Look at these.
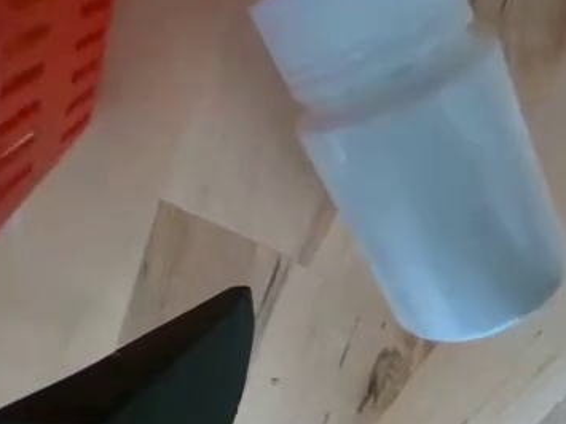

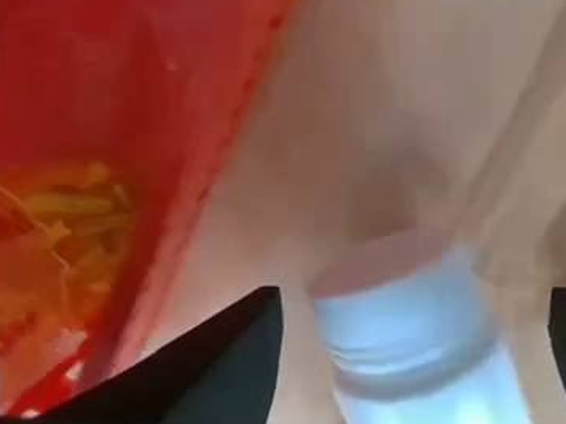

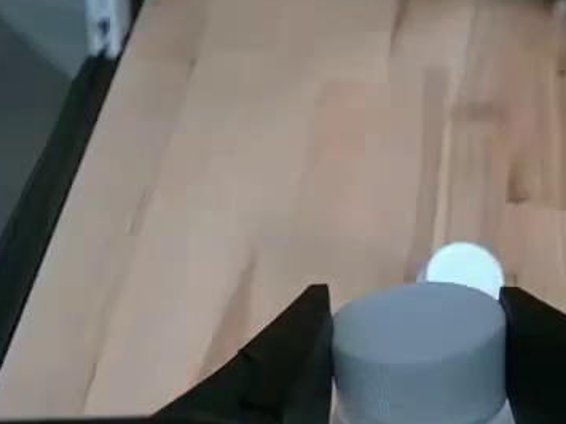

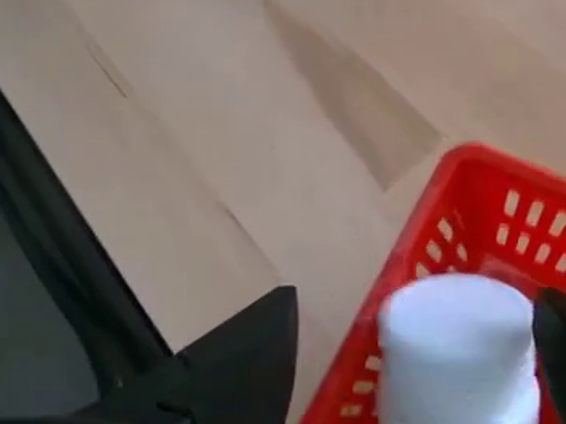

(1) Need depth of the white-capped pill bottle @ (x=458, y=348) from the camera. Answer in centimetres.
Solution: 10.5
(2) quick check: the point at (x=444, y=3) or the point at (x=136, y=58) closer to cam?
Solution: point at (x=444, y=3)
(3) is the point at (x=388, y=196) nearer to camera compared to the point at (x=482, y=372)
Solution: no
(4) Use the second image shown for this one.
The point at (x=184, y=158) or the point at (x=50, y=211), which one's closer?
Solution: point at (x=50, y=211)
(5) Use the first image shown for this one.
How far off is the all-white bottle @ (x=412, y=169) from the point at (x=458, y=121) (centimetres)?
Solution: 1.1
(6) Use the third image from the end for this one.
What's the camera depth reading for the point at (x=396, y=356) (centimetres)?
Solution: 9.8
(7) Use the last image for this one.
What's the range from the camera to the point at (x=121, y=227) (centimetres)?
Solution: 23.4
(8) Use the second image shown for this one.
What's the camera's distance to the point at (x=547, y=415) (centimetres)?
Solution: 13.1
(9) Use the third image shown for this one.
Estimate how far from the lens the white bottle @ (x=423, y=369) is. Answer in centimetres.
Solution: 8.3
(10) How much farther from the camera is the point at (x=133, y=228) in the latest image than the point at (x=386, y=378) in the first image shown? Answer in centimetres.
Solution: 7.1
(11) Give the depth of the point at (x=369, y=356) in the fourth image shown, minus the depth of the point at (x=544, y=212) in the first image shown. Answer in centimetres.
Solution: 4.2
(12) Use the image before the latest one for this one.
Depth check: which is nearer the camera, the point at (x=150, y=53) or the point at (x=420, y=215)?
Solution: point at (x=420, y=215)
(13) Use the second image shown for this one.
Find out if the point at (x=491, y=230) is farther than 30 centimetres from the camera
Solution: no
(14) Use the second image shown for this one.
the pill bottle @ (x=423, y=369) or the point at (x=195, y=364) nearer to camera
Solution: point at (x=195, y=364)
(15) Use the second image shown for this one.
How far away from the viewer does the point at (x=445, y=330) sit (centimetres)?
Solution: 9.6
